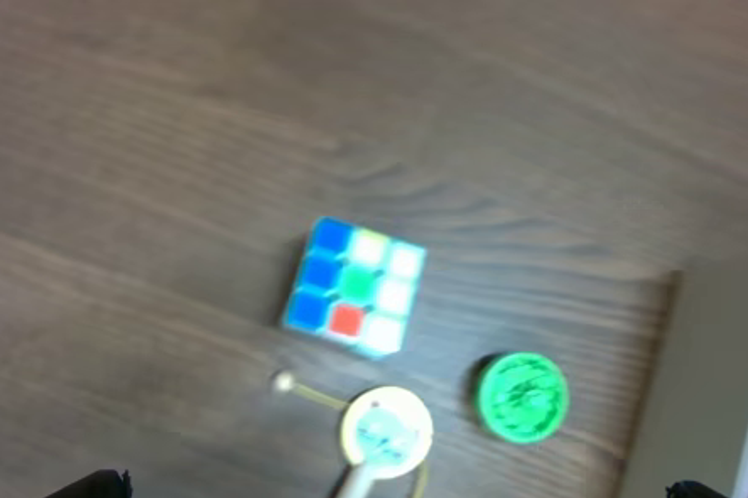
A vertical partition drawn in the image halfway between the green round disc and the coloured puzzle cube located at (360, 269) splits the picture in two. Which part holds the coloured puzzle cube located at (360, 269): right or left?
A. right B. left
B.
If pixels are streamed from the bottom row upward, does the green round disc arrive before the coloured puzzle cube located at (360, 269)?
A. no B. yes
B.
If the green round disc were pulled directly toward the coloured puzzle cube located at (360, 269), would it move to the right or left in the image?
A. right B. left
B.
